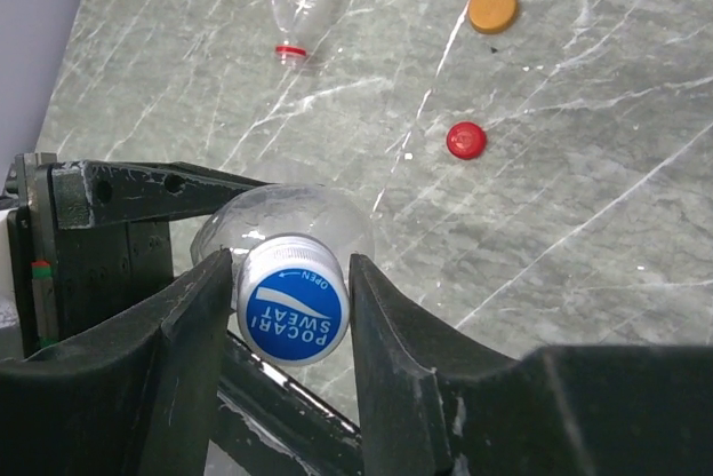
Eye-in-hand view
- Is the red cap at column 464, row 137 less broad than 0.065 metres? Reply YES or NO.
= YES
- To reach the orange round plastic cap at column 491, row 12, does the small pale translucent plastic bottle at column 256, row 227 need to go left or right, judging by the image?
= right
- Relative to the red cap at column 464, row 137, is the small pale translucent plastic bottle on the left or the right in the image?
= left
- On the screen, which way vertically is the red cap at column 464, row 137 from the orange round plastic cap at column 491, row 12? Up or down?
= down
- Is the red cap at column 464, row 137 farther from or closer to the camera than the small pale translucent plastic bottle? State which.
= farther
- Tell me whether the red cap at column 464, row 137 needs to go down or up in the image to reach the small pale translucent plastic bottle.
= down
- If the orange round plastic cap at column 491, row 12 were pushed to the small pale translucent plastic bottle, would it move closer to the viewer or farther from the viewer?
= closer
